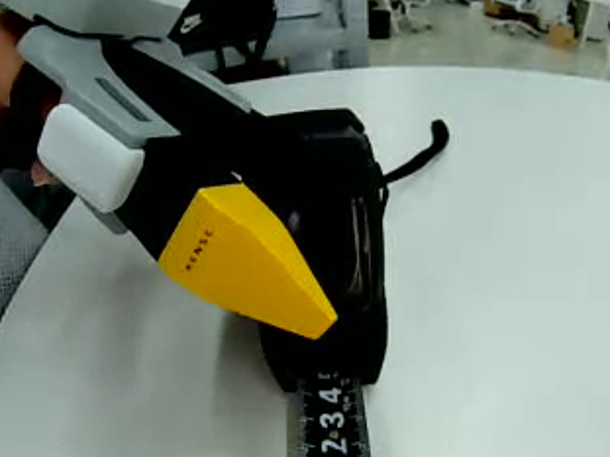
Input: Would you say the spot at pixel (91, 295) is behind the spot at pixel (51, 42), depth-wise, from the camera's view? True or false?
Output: true
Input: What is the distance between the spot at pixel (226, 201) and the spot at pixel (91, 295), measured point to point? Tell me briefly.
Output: Somewhere around 16.6 cm.
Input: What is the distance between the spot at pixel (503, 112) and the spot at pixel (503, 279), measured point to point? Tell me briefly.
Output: I'd say 23.7 cm.
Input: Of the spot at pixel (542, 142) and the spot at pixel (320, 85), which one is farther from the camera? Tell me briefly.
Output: The spot at pixel (320, 85) is the more distant one.
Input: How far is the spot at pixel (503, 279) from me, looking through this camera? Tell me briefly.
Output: The camera is 19.5 cm from the spot at pixel (503, 279).
